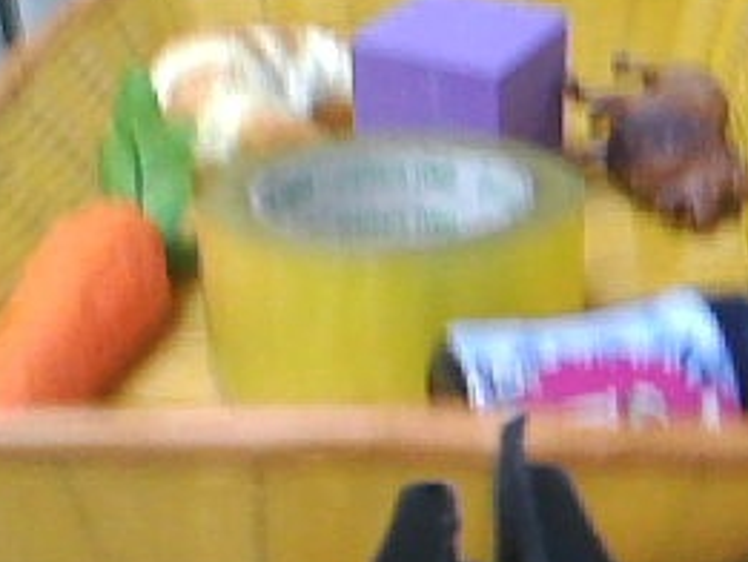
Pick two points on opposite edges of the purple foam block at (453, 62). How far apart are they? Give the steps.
Real size ≈ 8.0 cm
Opposite edges: (353, 54), (567, 73)
Apparent size = √((567 − 353)² + (73 − 54)²) = 215 px
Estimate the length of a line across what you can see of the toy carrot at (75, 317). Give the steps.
Real size ≈ 3.9 cm
Opposite edges: (16, 286), (140, 351)
Apparent size = √((140 − 16)² + (351 − 286)²) = 140 px
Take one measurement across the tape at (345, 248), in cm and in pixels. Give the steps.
Real size ≈ 10.4 cm
Opposite edges: (202, 268), (583, 268)
Apparent size = 583 − 202 = 381 px
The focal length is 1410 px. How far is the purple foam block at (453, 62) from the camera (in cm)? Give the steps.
Distance from the camera = focal length × real size / apparent size = 1410 × 8.0 / 215 = 52.5 cm
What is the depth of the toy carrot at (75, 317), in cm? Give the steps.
Distance from the camera = focal length × real size / apparent size = 1410 × 3.9 / 140 = 39.3 cm
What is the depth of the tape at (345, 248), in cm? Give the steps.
Distance from the camera = focal length × real size / apparent size = 1410 × 10.4 / 381 = 38.5 cm
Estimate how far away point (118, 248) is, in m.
0.419
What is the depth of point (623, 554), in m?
0.298
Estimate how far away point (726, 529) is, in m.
0.290
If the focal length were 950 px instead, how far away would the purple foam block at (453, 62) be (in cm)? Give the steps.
Distance from the camera = focal length × real size / apparent size = 950 × 8.0 / 215 = 35.3 cm
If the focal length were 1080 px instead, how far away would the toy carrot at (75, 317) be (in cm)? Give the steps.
Distance from the camera = focal length × real size / apparent size = 1080 × 3.9 / 140 = 30.1 cm
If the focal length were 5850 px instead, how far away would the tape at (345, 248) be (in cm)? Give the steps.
Distance from the camera = focal length × real size / apparent size = 5850 × 10.4 / 381 = 159.7 cm
